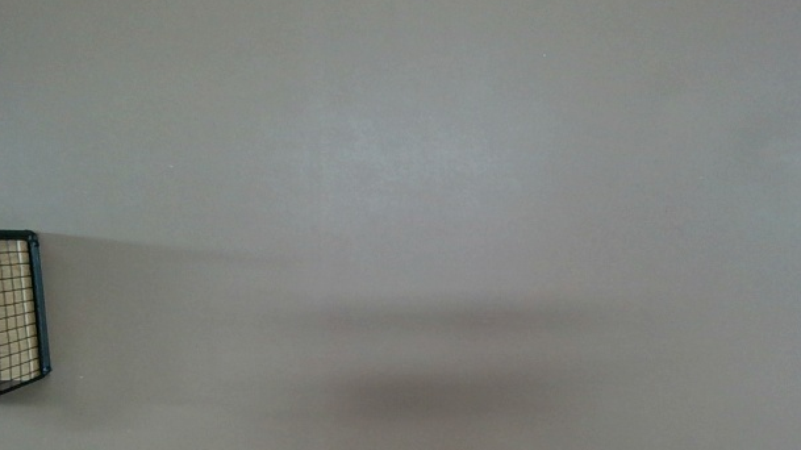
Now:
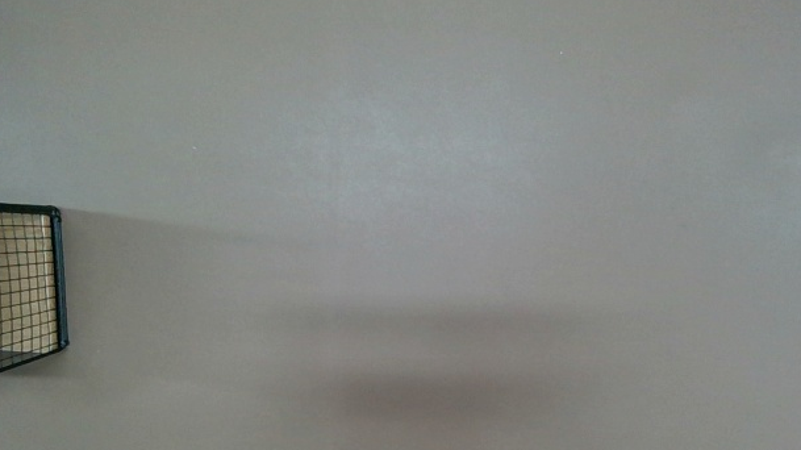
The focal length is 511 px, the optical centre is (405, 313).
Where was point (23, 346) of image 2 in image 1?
[1, 375]
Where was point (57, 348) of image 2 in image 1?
[39, 375]
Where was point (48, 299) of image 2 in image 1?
[27, 326]
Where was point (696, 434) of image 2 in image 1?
[699, 444]
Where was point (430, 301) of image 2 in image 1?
[419, 316]
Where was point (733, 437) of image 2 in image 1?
[738, 445]
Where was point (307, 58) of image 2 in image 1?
[282, 70]
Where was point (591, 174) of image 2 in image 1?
[580, 179]
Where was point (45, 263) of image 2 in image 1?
[23, 290]
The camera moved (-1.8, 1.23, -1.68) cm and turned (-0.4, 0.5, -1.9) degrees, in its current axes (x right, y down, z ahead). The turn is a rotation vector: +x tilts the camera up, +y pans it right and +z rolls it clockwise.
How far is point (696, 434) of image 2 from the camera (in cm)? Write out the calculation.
In image 1: (699, 444)
Lens distortion: small
With the camera's turn undone = (699, 444) rotated by (0.4, -0.5, 1.9) degrees = (688, 449)
Shift in y = 449 - 434 = 15 px
Pixels from centre = 449 - 313 = 136 px
Depth = (focal length * move down - pixels from centre * move ahead) / shift = (511 * 1.23 - 136 * (-1.68)) / 15 = (628.53 - (-228.48)) / 15 = 857.01 / 15 = 57.1 cm
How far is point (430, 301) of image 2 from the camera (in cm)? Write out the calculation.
In image 1: (419, 316)
Lens distortion: small
With the camera's turn undone = (419, 316) rotated by (0.4, -0.5, 1.9) degrees = (414, 313)
Shift in x = 414 - 430 = -16 px
Pixels from centre = 414 - 405 = 9 px
Depth = (focal length * move right - pixels from centre * move ahead) / shift = (511 * (-1.8) - 9 * (-1.68)) / (-16) = (-919.8 - (-15.12)) / (-16) = -904.68 / (-16) = 56.5 cm
